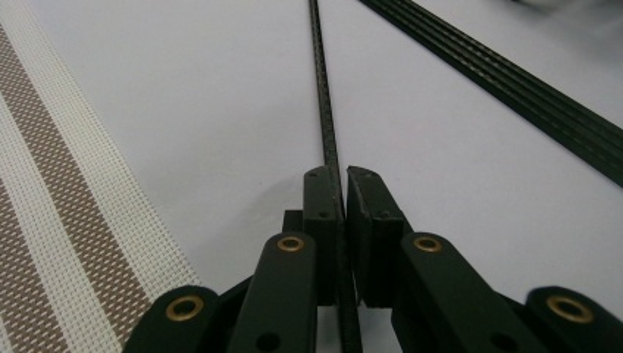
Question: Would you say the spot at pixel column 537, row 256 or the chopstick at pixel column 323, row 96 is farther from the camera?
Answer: chopstick at pixel column 323, row 96

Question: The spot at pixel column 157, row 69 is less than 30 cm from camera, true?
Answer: Yep

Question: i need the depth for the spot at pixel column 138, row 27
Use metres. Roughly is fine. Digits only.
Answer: 0.16

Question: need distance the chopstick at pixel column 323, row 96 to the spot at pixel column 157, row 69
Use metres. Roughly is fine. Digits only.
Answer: 0.08

